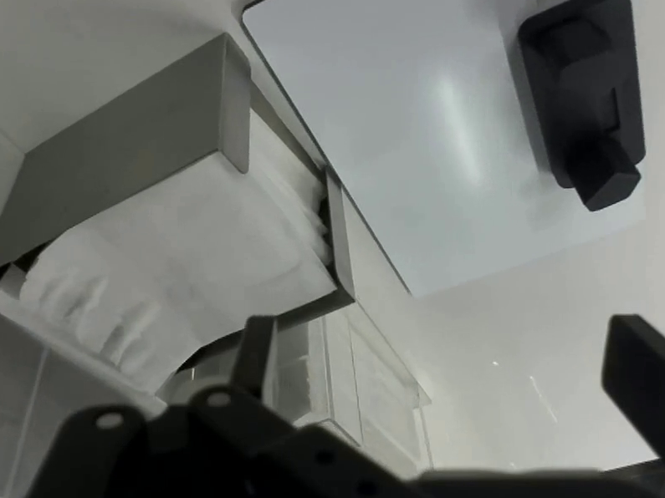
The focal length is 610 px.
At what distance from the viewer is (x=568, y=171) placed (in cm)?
43.0

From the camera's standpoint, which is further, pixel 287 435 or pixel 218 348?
pixel 218 348

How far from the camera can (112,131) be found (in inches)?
14.01

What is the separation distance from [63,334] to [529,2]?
0.334 metres

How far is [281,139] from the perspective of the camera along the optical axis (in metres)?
0.399

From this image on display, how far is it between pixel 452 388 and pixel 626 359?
1.795 feet

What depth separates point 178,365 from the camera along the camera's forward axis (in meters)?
0.407

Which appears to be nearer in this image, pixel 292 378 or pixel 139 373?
pixel 139 373

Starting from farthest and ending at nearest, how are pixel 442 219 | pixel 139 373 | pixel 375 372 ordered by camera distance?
pixel 375 372 > pixel 442 219 > pixel 139 373

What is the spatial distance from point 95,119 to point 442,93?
0.717 ft

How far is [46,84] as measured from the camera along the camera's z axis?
37.5 cm

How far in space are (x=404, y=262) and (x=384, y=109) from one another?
0.154 m

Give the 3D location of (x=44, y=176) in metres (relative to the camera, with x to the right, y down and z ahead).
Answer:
(-0.173, -0.043, 0.368)

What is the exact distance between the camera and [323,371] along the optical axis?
0.462 m

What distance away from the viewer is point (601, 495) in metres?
0.091

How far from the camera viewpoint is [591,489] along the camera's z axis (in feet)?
0.304

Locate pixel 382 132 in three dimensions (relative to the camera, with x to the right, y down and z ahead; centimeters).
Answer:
(3.4, -7.9, 41.6)

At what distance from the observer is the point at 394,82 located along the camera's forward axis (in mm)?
389

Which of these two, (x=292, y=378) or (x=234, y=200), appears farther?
(x=292, y=378)

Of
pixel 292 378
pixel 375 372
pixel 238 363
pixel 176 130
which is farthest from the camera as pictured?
pixel 375 372

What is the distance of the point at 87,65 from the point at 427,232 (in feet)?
0.892

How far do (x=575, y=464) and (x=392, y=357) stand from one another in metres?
0.406

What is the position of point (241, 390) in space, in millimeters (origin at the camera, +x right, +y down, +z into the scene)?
(-18, 28, 119)
